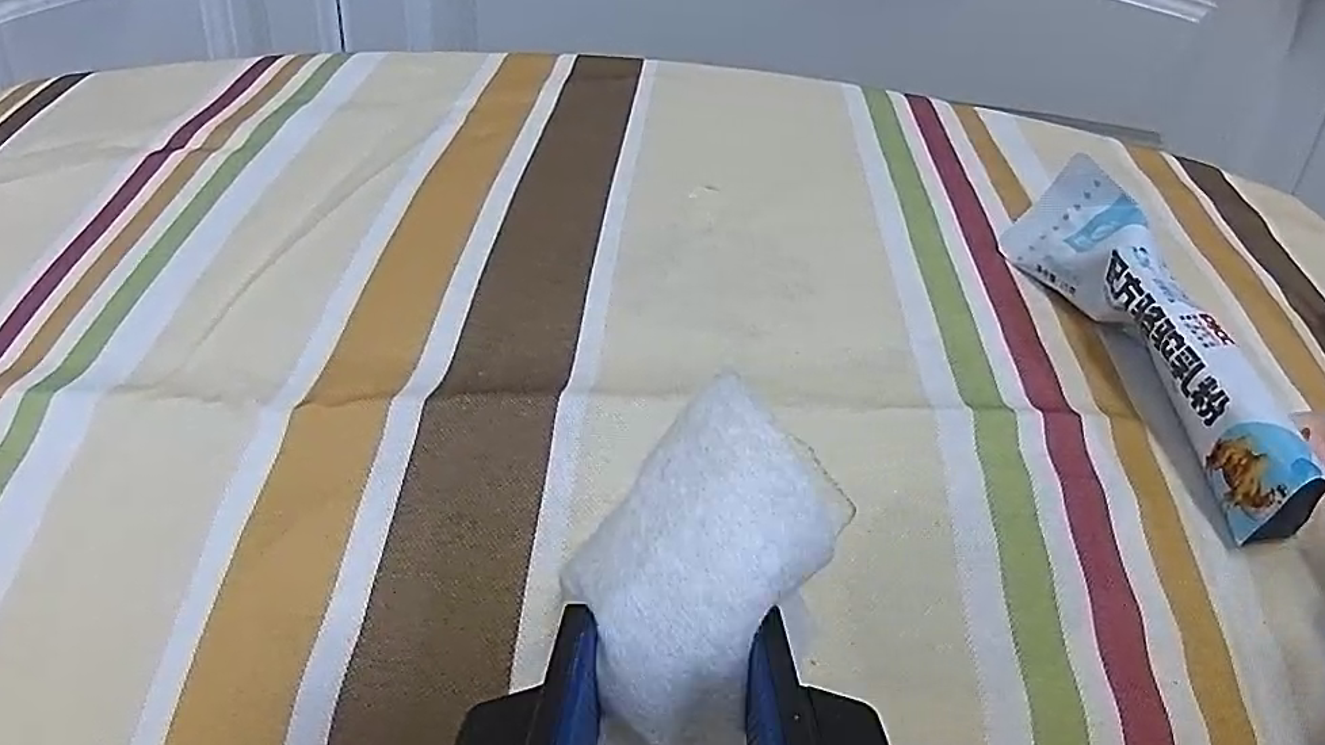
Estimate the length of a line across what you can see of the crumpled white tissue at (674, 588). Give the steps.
True size ≈ 2.9 cm
Opposite edges: (581, 544), (756, 628)
Apparent size = sqrt((756 - 581)^2 + (628 - 544)^2) = 194 px
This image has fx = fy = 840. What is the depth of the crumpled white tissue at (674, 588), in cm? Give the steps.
Distance = focal length * true size / apparent size = 840 * 2.9 / 194 = 12.6 cm
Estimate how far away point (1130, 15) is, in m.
0.53
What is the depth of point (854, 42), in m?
0.55
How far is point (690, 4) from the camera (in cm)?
51.9
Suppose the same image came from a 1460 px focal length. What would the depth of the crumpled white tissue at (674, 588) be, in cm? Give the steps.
Distance = focal length * true size / apparent size = 1460 * 2.9 / 194 = 21.8 cm
